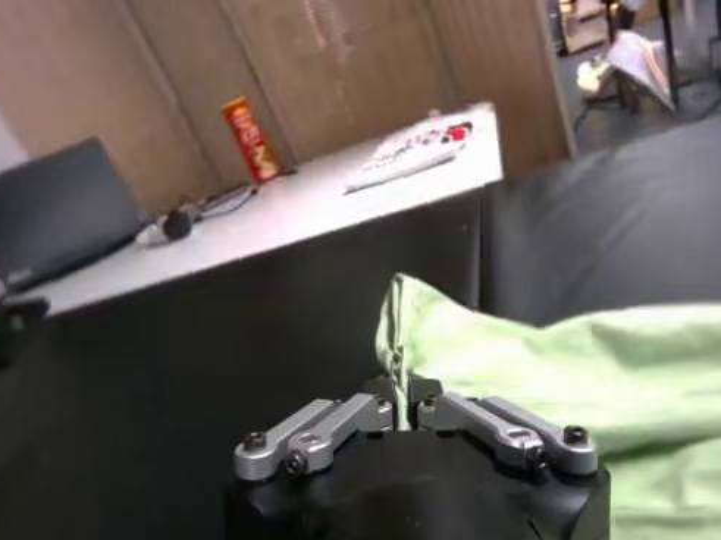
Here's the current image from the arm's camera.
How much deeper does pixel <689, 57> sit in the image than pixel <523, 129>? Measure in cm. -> 170.4 cm
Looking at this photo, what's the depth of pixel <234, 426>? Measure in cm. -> 36.4 cm
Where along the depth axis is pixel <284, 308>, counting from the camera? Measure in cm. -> 51.3 cm
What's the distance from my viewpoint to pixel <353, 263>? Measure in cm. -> 54.5 cm
